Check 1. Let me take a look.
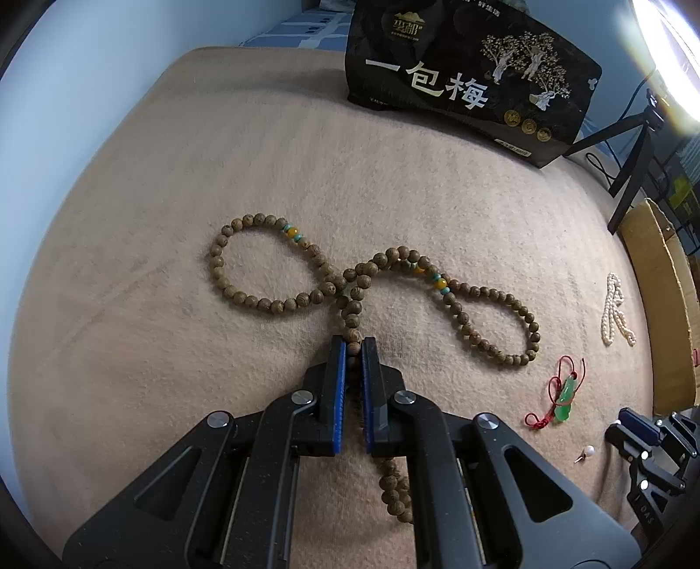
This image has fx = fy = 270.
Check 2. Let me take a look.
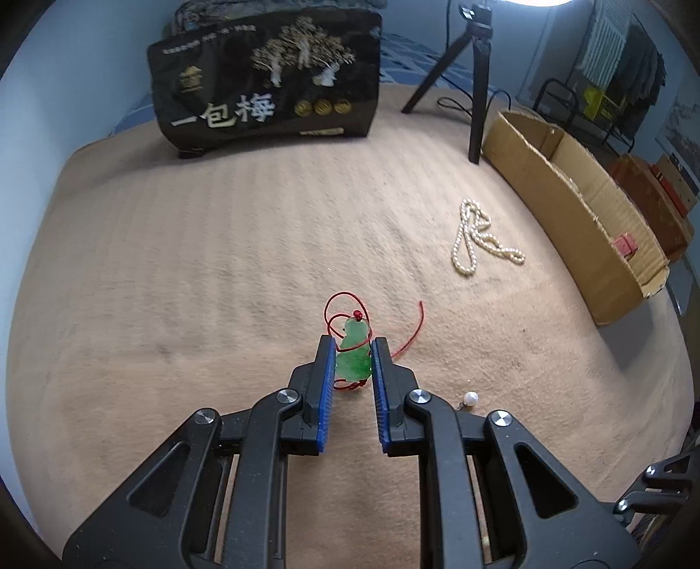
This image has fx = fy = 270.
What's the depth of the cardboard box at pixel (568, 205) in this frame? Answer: approx. 17.8 cm
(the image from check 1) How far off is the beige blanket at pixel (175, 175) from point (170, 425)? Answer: approx. 16.2 cm
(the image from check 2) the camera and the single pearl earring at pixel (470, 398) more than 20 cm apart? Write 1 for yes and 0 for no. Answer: 0
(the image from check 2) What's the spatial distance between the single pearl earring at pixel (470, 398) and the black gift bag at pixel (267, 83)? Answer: approx. 30.8 cm
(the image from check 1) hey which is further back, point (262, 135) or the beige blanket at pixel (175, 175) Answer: point (262, 135)
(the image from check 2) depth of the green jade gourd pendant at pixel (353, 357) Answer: approx. 12.1 cm
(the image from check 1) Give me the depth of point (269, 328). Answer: approx. 12.2 cm
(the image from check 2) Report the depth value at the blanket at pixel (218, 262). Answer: approx. 17.6 cm
